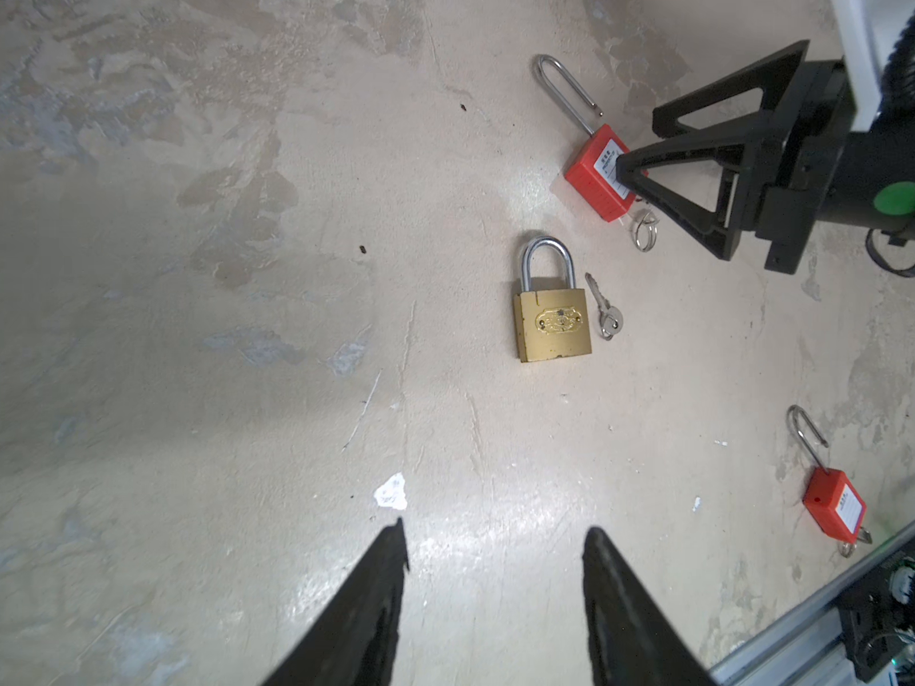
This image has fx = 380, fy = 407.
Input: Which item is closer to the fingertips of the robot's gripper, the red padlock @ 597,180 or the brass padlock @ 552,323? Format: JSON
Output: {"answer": "brass padlock"}
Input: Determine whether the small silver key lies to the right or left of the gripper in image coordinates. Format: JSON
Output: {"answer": "right"}
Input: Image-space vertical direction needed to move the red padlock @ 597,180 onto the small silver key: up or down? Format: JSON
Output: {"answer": "down"}
